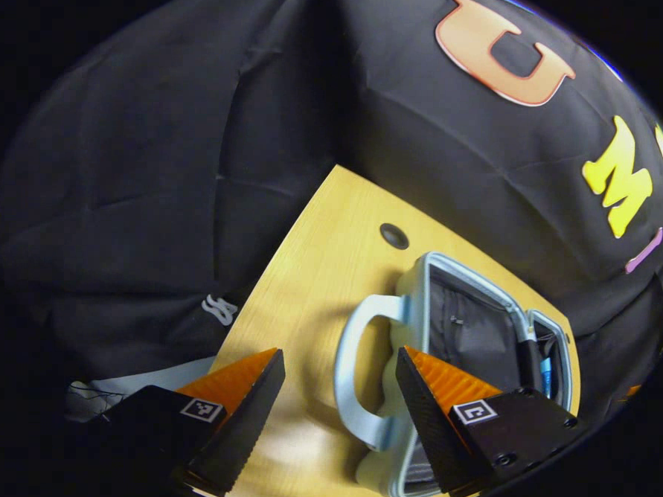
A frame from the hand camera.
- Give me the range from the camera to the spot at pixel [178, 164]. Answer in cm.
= 35.8
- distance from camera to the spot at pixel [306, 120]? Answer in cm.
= 39.3
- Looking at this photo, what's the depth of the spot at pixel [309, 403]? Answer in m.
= 0.152
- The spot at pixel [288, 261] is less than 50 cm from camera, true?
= Yes
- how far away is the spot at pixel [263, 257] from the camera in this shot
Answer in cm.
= 71.5
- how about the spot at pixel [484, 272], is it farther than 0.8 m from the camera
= No
